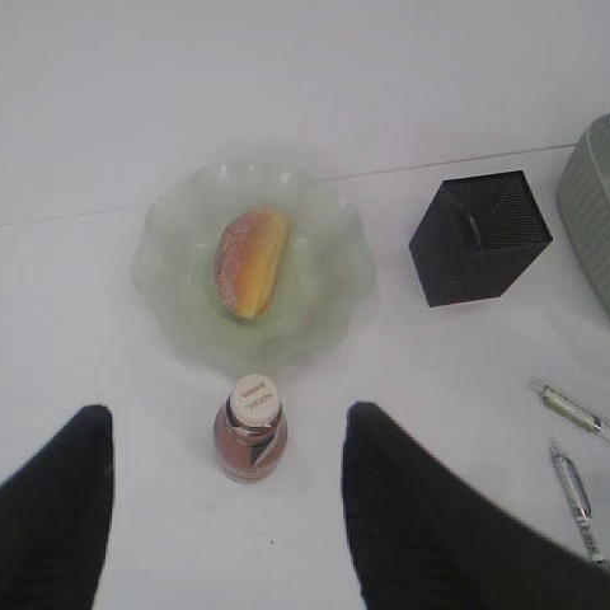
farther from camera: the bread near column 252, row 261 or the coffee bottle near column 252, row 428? The bread.
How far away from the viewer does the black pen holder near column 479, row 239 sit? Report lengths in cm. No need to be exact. ~51 cm.
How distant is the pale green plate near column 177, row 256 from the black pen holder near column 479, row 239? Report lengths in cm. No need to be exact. ~27 cm.
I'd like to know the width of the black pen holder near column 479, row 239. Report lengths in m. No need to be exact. ~0.12 m.
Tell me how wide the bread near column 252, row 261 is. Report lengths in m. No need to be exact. ~0.06 m.
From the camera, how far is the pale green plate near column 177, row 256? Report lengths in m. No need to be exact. ~0.60 m.
